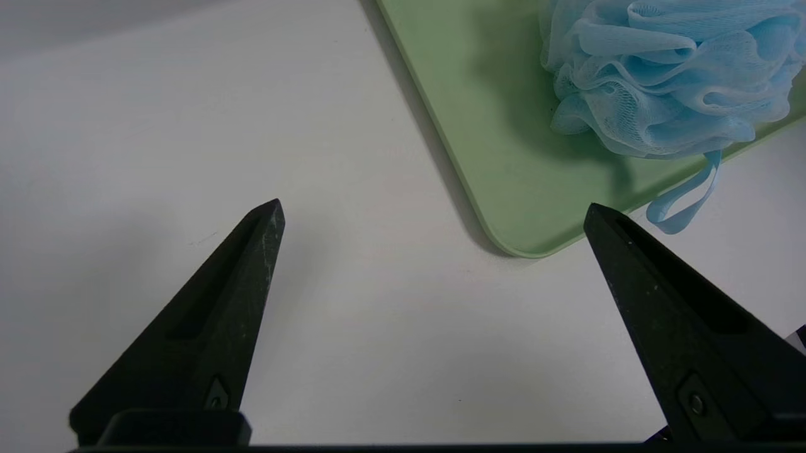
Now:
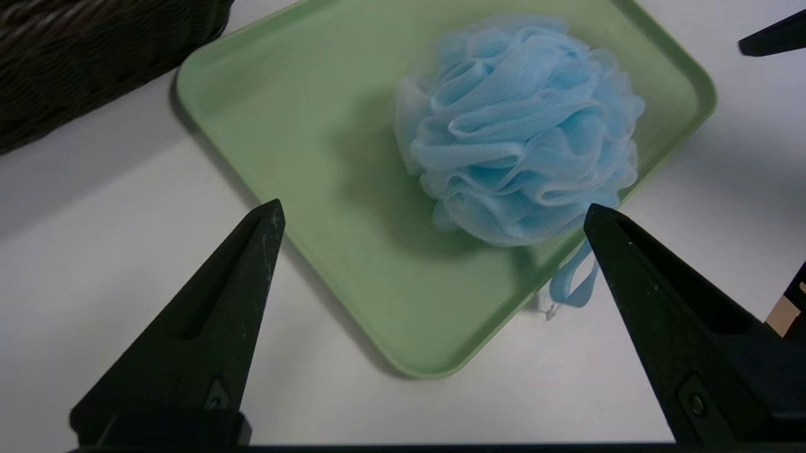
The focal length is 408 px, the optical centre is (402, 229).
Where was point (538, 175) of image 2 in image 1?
[699, 80]
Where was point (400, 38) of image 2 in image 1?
out of view
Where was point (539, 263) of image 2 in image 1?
[636, 189]
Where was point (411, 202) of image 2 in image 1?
[535, 97]
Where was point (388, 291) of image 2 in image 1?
[497, 171]
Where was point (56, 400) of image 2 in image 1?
[196, 178]
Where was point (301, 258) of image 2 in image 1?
[425, 119]
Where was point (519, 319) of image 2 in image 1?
hidden
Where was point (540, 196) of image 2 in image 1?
[701, 98]
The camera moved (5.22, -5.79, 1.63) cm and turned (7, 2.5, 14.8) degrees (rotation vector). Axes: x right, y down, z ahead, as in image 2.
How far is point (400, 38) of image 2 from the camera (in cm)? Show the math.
In image 1: out of view, so can't triangulate
Depth: about 32.3 cm
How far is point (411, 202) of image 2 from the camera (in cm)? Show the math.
In image 1: (535, 97)
Lens distortion: small
Without the rotation = (535, 97) rotated by (-7, -2.5, -14.8) degrees = (482, 125)
Shift in y = 125 - 202 = -77 px
Pixels from centre = 125 - 229 = -104 px
Depth = (focal length * move down - pixels from centre * move ahead) / shift = (408 * (-5.79) - (-104) * 1.63) / (-77) = (-2362.32 - (-169.52)) / (-77) = -2192.8 / (-77) = 28.5 cm
